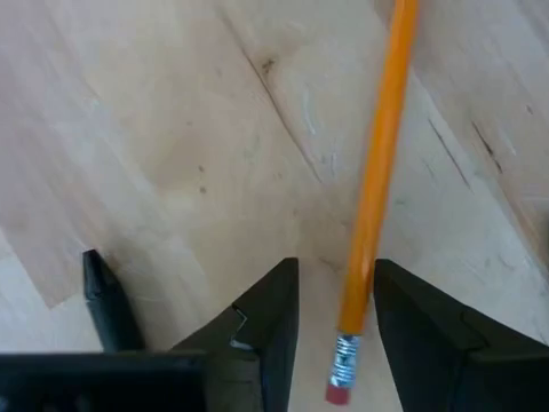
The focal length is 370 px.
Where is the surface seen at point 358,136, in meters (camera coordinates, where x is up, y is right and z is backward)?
(0.022, 0.027, -0.115)

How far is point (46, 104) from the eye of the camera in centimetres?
11.5

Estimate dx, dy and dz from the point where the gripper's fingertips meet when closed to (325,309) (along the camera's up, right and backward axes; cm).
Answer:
(-1.1, -0.3, -0.2)

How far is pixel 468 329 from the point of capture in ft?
0.203

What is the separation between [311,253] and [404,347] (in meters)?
0.040

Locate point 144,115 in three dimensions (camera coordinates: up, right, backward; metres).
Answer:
(0.027, -0.039, -0.115)

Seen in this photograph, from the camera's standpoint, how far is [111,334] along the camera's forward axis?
102mm

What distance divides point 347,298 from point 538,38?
10.9cm

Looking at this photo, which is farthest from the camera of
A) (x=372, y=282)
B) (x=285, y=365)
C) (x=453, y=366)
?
(x=372, y=282)

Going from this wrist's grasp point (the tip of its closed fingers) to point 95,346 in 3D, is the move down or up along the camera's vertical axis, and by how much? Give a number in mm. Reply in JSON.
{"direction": "down", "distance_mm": 20}

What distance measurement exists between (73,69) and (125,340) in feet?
0.266

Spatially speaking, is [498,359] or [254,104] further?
[254,104]

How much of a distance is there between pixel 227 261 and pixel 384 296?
47 mm

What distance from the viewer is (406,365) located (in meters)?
0.078

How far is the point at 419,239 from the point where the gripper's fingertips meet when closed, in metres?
0.028

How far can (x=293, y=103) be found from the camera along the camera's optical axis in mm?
116

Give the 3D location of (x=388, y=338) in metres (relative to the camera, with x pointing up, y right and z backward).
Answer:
(-0.033, 0.028, -0.090)

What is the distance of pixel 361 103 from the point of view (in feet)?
0.380

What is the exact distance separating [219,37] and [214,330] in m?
0.091

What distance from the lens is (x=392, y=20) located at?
0.118 m

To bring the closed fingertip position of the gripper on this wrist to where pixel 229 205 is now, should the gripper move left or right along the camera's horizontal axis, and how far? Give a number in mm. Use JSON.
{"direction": "left", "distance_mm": 32}

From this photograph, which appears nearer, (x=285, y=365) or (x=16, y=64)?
(x=285, y=365)

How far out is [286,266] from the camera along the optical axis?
0.098 m

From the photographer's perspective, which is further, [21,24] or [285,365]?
[21,24]

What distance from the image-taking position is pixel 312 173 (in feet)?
0.373

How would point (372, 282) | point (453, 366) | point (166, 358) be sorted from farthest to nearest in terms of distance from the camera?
1. point (372, 282)
2. point (453, 366)
3. point (166, 358)
